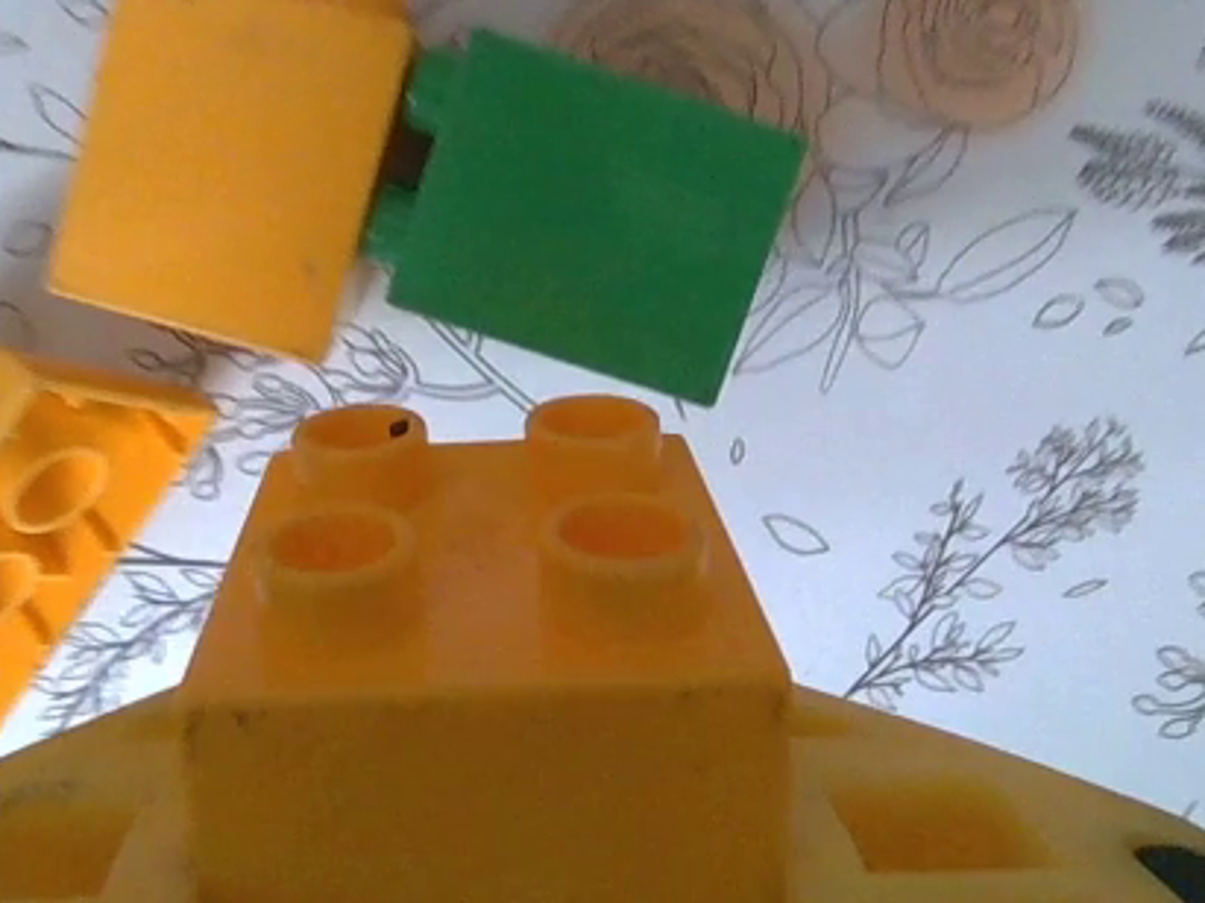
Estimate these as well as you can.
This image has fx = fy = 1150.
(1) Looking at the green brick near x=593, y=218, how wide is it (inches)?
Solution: 1.5 in
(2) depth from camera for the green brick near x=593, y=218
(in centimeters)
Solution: 12.4 cm
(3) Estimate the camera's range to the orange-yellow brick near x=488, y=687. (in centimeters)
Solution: 5.9 cm
